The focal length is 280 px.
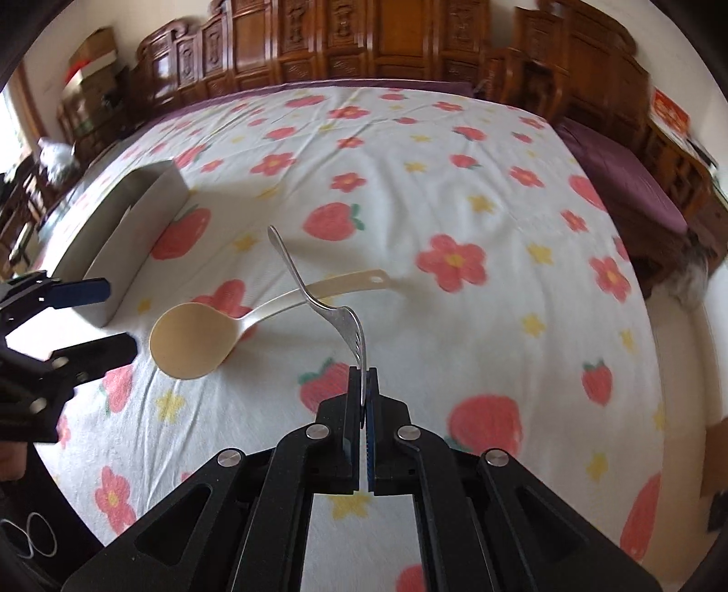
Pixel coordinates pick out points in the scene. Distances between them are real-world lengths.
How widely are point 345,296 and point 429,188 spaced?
146mm

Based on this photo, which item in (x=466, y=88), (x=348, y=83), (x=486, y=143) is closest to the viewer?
(x=486, y=143)

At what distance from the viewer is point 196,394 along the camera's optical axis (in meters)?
0.157

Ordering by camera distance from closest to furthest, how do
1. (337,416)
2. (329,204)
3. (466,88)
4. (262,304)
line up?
(337,416)
(262,304)
(329,204)
(466,88)

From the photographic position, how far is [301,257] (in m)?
0.215

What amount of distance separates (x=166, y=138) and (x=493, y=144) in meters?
0.687

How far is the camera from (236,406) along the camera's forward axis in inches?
6.02

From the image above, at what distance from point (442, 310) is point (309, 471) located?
0.468 feet

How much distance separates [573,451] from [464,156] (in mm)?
320

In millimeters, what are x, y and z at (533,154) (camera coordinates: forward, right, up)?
(313, 242, 205)

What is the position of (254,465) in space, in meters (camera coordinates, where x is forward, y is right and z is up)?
(0.066, -0.032, -0.049)

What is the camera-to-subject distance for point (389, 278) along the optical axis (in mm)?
200

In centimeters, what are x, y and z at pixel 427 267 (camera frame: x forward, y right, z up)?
(20.4, 4.7, 2.1)

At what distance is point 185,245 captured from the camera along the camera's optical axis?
0.237m

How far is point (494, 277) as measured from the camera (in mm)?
197

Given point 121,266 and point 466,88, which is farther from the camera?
point 466,88

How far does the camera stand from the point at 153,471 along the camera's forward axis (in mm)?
123

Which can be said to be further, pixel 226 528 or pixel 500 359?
pixel 500 359

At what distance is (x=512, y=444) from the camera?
0.432 ft

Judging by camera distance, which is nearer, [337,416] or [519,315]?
[337,416]

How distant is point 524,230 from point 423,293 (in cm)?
12.6

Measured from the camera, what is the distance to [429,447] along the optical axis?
0.228 ft

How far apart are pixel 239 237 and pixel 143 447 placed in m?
0.196
